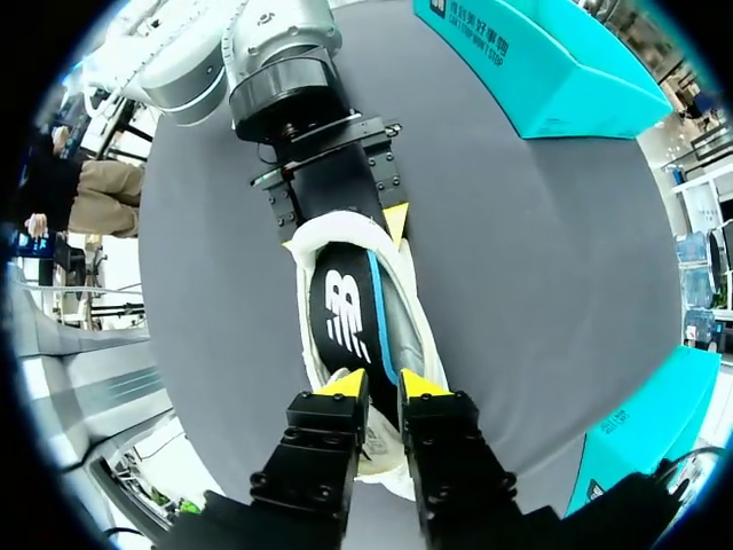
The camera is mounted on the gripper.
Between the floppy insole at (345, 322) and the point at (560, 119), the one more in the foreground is the floppy insole at (345, 322).
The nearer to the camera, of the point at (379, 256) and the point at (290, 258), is the point at (379, 256).
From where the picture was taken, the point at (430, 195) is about 228 millimetres away.
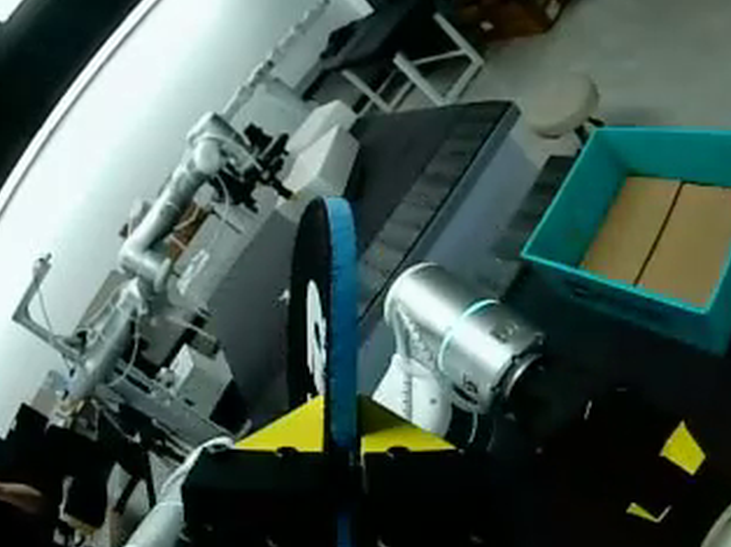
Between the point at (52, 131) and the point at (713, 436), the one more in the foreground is the point at (713, 436).
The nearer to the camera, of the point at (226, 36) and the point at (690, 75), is the point at (690, 75).
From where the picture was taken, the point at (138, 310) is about 1649 millimetres away.
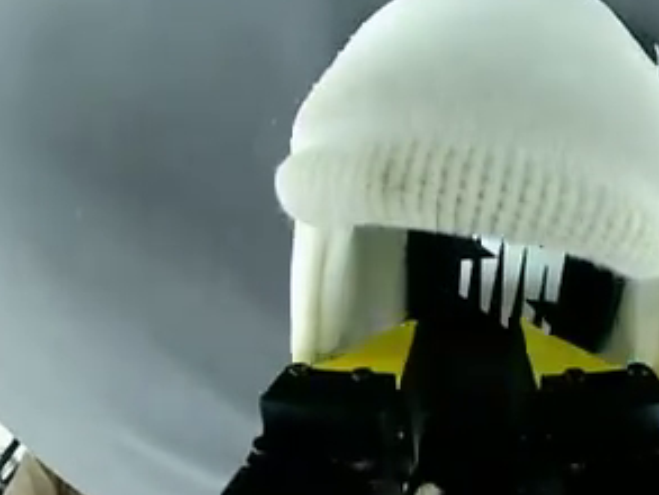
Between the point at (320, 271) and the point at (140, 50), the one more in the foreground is the point at (320, 271).
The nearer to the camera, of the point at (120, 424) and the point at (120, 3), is the point at (120, 3).
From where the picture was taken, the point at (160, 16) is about 166 millimetres away.
